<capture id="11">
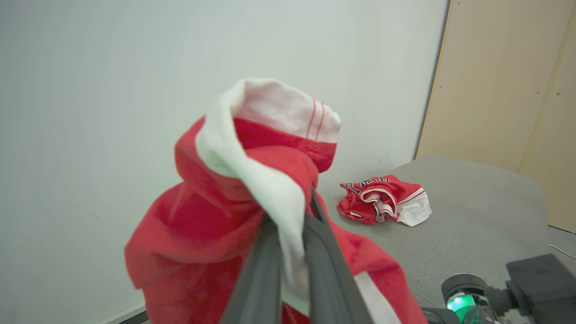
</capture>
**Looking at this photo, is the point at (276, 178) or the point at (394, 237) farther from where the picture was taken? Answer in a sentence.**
The point at (394, 237) lies farther out.

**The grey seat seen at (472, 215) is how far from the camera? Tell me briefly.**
557 mm, roughly.

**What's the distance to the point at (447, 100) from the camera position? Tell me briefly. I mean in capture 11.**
Around 1278 mm.

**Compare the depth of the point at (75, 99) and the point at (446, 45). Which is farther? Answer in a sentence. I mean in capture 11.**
I think the point at (446, 45).

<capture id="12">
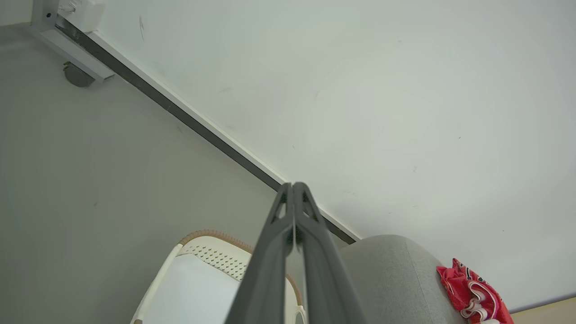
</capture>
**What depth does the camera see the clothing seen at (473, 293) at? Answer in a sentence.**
I'd say 499 mm.

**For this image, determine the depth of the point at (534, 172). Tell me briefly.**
693 mm from the camera.

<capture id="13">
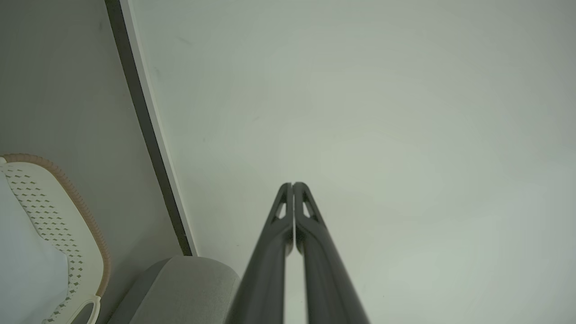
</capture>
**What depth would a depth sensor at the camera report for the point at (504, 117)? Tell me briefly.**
Depth: 624 mm.

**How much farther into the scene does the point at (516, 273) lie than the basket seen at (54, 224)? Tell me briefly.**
596 mm more distance.

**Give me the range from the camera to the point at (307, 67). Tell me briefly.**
Looks like 583 mm.

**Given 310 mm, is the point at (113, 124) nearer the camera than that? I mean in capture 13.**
No

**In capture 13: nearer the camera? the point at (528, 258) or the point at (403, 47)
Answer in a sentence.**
The point at (403, 47) is in front.

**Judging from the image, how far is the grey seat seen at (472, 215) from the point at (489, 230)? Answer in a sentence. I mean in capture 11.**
The distance is about 57 mm.

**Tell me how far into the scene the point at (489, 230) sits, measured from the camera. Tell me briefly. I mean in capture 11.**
About 506 mm from the camera.

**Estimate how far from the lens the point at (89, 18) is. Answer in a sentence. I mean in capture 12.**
The camera is 516 mm from the point at (89, 18).

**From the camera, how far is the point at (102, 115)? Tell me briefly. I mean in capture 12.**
Approximately 536 mm.

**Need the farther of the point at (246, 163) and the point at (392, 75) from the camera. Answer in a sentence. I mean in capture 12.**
I'd go with the point at (246, 163).

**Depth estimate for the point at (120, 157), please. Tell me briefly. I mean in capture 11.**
Around 489 mm.

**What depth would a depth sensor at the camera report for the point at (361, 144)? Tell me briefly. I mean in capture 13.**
Approximately 686 mm.

